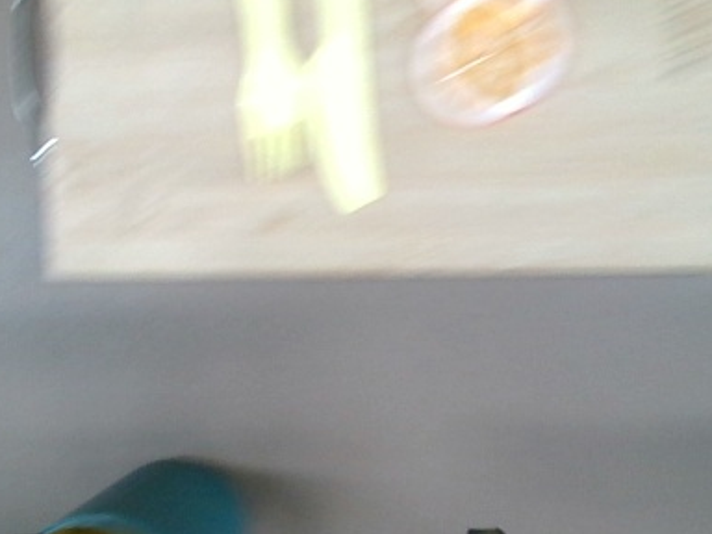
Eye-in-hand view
<question>What distance separates point (210,258) from the camera in metres?</question>
<answer>0.351 metres</answer>
<question>the depth at point (423,293) in metres?</question>
<answer>0.353 metres</answer>
<question>Please estimate how far point (336,297) lies from point (210,258). I need it in metres.</question>
<answer>0.065 metres</answer>
<question>Measure point (423,293) to point (701,186), straight line. I need it in metres.</question>
<answer>0.132 metres</answer>
